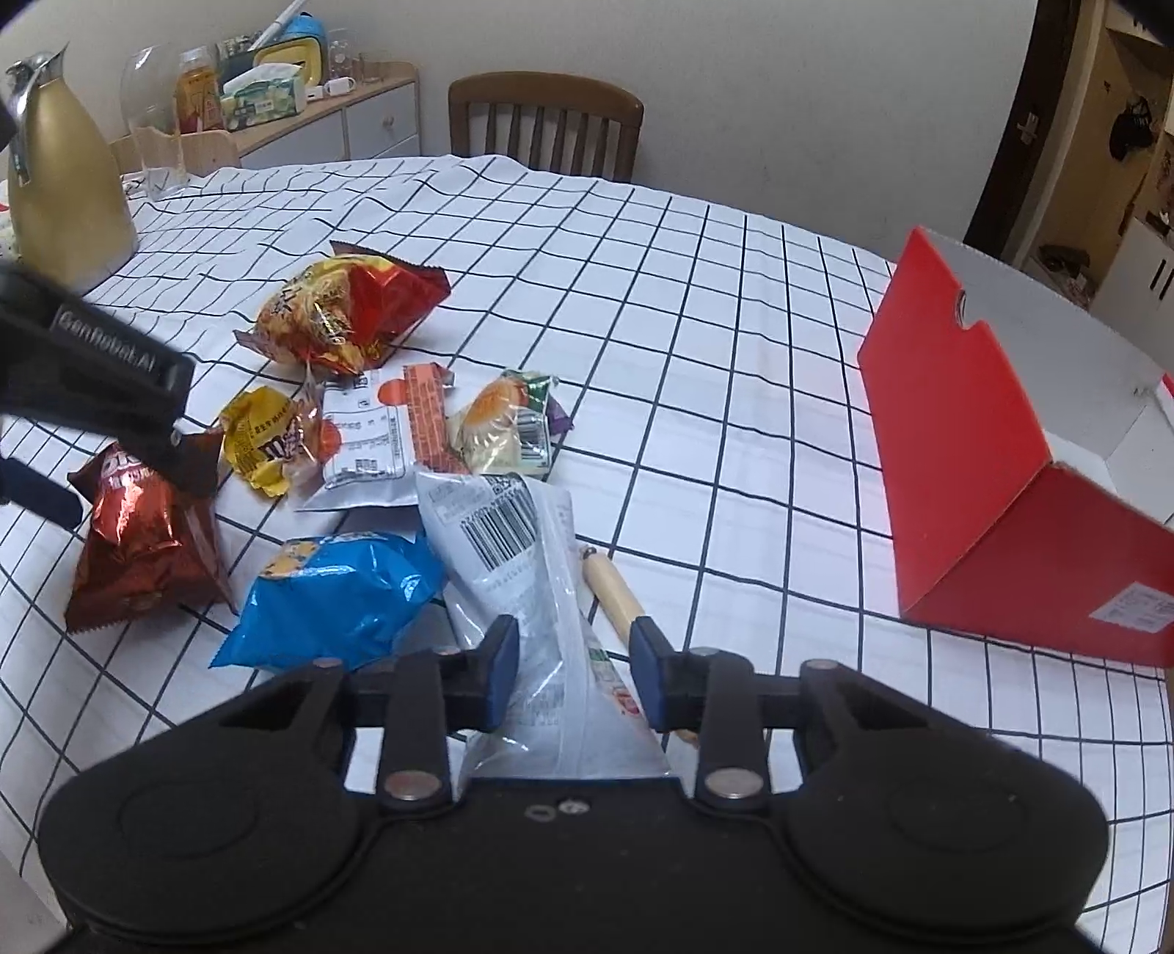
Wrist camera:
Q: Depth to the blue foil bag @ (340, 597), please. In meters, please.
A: Around 0.159 m.
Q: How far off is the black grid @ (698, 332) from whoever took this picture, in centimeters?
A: Roughly 33.2 cm.
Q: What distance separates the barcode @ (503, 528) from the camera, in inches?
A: 7.5 in, roughly.
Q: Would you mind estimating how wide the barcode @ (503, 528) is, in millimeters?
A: It measures about 25 mm.
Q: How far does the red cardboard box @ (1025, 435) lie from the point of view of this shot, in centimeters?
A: The depth is 14.4 cm.
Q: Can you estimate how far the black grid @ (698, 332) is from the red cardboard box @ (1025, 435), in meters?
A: Close to 0.222 m.
